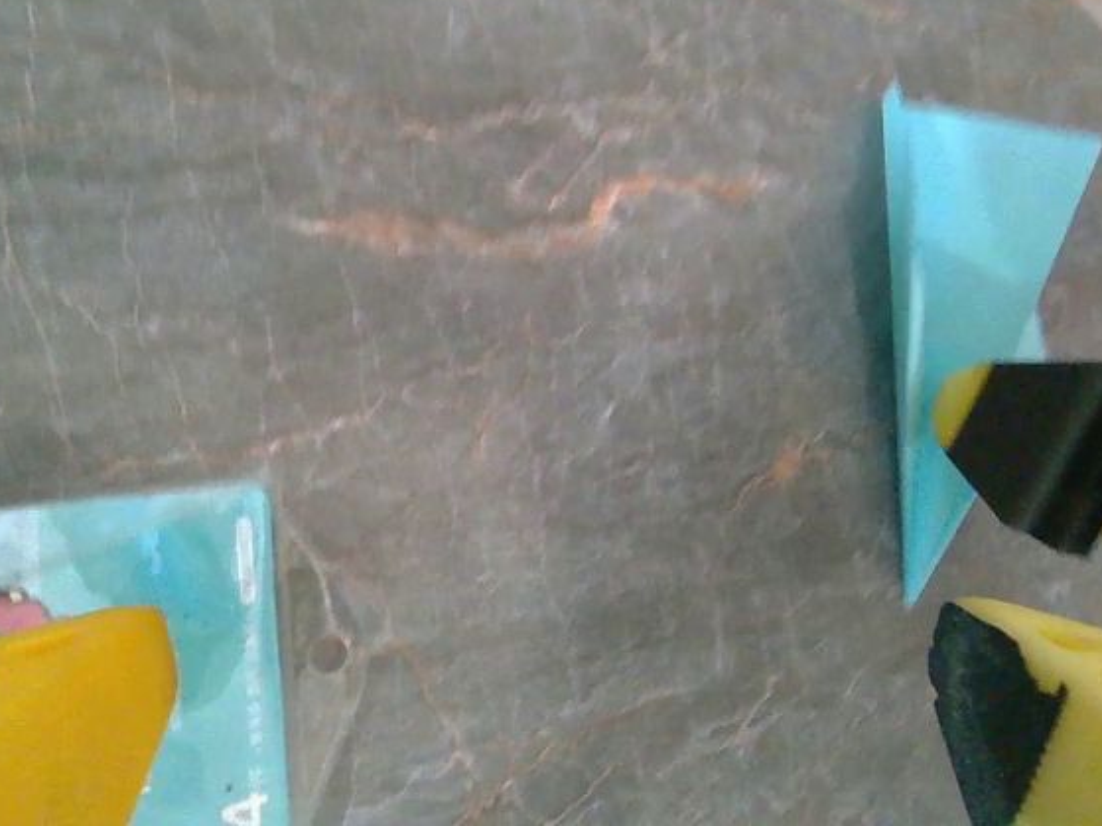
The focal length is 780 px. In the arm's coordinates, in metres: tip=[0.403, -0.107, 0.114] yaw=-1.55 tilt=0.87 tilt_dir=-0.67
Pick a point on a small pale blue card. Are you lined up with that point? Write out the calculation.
Small pale blue card: pixel (211, 568)
Going straight down, the gripper lands at: (287, 577)
Offset right in the image: about -0.017 m
Offset up in the image: about 0.003 m
Image right, in the arm's axes = (cos(yaw), sin(yaw)) = (cos(-1.55), sin(-1.55)) = (0.021, -1.000)
Image up, in the arm's axes = (-sin(yaw), cos(yaw)) = (1.000, 0.021)
Move = offset right * image right + offset up * image up = -0.017 * (0.021, -1.000) + 0.003 * (1.000, 0.021) = (0.003, 0.017) m
Target = tip + move = (0.403, -0.107) + (0.003, 0.017) = (0.406, -0.090) m
Distance to move = sqrt(0.003^2 + 0.017^2) = 0.017 m
Lined up (within 0.02 m)? 0.017 < 0.02, so yes
